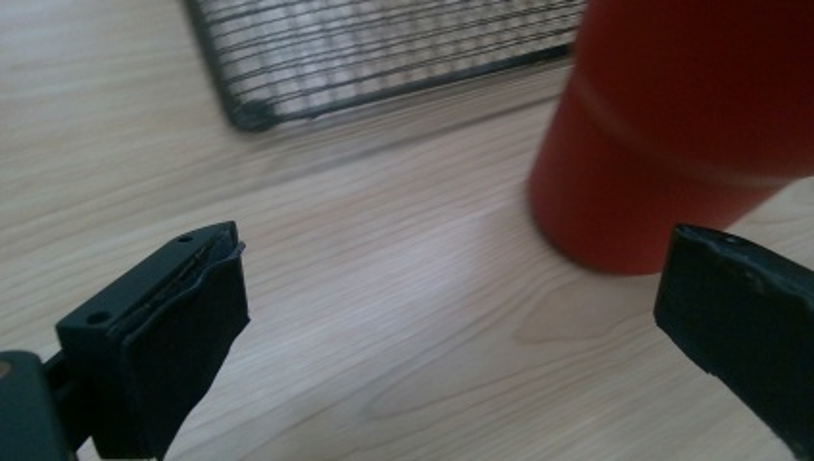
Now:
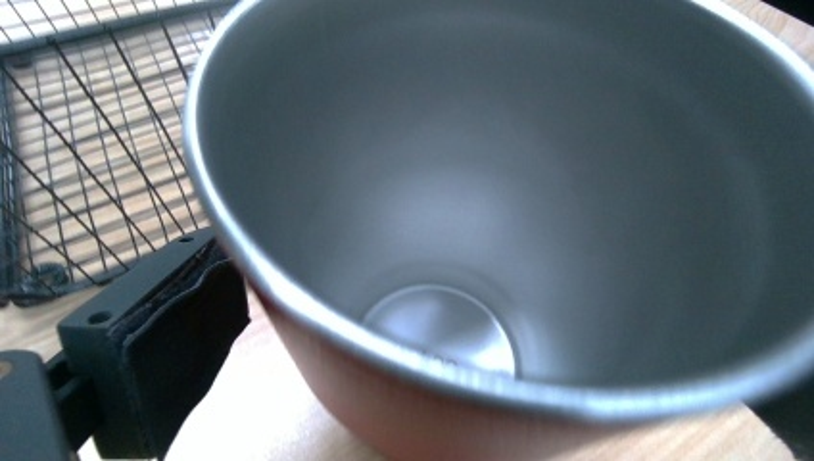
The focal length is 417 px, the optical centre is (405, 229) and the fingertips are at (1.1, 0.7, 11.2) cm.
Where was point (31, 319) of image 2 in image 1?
[247, 142]
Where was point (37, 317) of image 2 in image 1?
[251, 142]
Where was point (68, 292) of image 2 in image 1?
[274, 124]
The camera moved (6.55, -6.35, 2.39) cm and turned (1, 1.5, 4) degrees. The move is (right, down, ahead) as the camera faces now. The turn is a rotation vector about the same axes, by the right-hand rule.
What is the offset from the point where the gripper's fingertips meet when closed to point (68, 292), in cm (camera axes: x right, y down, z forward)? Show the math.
Same point in image 1: (274, 124)
Lens distortion: small
With the camera's turn undone = (274, 124) rotated by (-1, -1.5, -4) degrees = (256, 141)
Parallax in x = 256 - 68 = 188 px
Pixels from centre = 256 - 405 = -149 px
Depth = (focal length * move right - pixels from centre * move ahead) / parallax = (417 * 6.55 - (-149) * 2.39) / 188 = (2731.35 - (-356.11)) / 188 = 3087.46 / 188 = 16.4 cm
Right of the camera = (x - centre x) * depth / focal length = (68 - 405) * 16.4 / 417 = -13.3 cm
Down from the camera = (y - centre y) * depth / focal length = (292 - 229) * 16.4 / 417 = 2.5 cm
From the fingertips = (right, down, depth) - fingertips = (-13.3, 2.5, 16.4) - (1.1, 0.7, 11.2) = (-14.4, 1.8, 5.2) cm
Between the fingers? no
